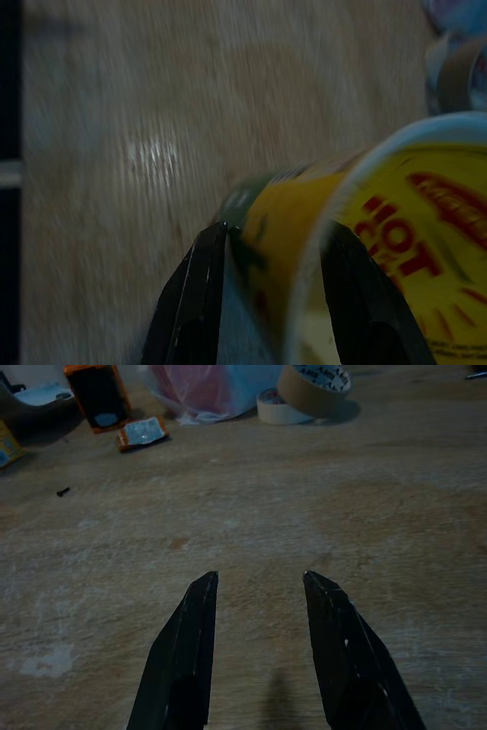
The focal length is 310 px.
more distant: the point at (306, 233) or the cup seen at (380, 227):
cup seen at (380, 227)
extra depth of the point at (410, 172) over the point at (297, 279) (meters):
0.041
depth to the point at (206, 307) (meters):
0.072
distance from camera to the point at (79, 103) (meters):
0.163
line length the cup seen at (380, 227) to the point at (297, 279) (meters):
0.078
